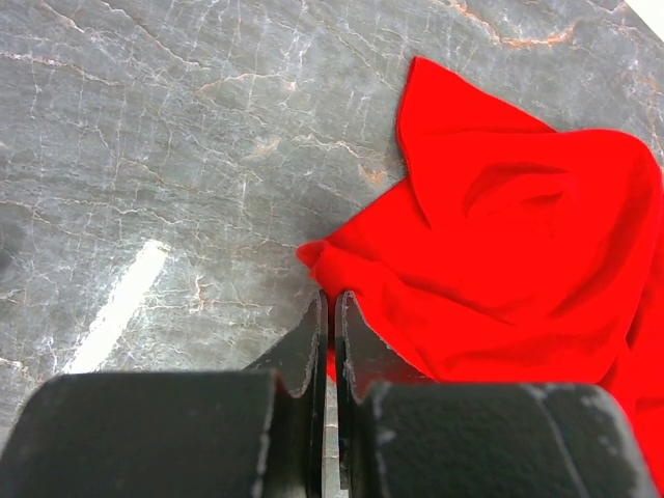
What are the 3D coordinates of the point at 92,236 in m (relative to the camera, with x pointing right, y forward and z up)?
(-0.142, 0.234, 0.008)

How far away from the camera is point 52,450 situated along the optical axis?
3.0 centimetres

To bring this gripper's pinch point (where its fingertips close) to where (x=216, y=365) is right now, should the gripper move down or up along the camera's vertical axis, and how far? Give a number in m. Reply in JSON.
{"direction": "down", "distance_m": 0.053}

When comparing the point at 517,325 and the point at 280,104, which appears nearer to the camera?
the point at 280,104

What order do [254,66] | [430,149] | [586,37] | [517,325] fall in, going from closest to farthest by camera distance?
[254,66] → [430,149] → [517,325] → [586,37]

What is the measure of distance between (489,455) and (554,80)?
37.6cm

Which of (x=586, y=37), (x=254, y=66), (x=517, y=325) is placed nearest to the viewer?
(x=254, y=66)

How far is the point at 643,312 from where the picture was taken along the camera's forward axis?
1.078 feet

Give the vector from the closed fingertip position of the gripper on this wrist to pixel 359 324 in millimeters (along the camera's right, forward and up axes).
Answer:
(7, -43, -1)

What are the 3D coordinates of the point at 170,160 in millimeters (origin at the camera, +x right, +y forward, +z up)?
(-101, 246, 55)

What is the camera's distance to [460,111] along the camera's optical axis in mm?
299

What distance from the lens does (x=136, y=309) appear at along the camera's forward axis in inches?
9.47

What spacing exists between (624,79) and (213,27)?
34.2 centimetres

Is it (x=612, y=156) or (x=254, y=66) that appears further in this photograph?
(x=612, y=156)

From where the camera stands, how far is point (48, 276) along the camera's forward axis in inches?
8.95

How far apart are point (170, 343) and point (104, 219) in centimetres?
8.3

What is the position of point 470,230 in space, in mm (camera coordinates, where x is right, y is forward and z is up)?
(97, 298, 14)

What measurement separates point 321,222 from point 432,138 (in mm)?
100

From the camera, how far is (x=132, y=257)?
24.0 cm

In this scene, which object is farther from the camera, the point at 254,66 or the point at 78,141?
the point at 254,66

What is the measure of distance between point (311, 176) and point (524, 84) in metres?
0.192

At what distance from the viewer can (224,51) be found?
0.836 feet

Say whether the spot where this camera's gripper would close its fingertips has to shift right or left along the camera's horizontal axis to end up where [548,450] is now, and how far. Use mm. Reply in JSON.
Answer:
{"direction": "right", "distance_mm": 17}

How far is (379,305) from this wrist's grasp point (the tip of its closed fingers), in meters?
0.139

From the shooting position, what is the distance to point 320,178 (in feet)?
0.895

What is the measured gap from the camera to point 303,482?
62 mm

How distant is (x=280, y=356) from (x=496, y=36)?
1.063 feet
